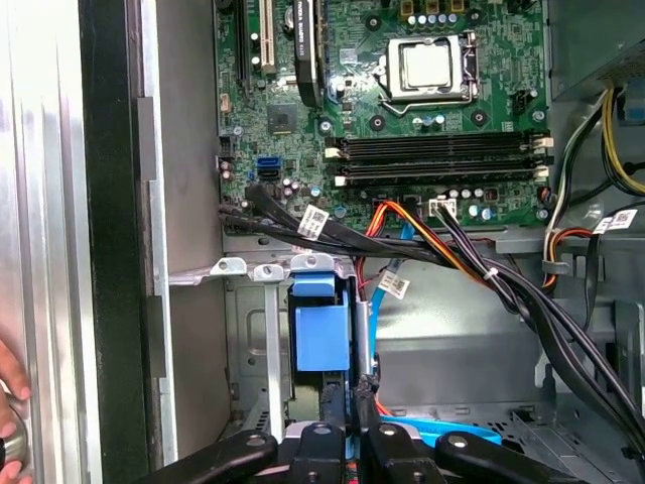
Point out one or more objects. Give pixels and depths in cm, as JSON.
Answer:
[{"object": "disk", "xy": [323, 327], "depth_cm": 16.2}, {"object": "motherboard", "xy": [333, 112], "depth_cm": 29.9}]

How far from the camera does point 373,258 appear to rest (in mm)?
265

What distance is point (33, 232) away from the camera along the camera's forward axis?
328 millimetres

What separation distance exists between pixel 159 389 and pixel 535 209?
0.906 ft

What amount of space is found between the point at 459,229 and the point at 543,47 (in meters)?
0.16

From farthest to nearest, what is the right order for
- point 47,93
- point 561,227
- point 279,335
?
point 47,93
point 561,227
point 279,335

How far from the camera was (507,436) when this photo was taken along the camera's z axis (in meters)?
0.28

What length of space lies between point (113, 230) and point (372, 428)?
0.371 ft

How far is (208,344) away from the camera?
0.27 metres

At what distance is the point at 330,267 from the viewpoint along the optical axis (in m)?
0.16

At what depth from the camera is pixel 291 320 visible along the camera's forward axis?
16.5cm

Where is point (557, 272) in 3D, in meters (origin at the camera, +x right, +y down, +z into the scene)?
(0.158, 0.018, 0.265)

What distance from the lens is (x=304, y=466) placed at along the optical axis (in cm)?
9.3

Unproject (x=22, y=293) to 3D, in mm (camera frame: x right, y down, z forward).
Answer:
(-251, 40, 330)

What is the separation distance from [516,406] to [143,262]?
301 millimetres

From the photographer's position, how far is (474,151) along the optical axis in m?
0.29

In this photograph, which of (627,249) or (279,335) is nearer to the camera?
(279,335)

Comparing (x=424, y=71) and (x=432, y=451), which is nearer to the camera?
(x=432, y=451)
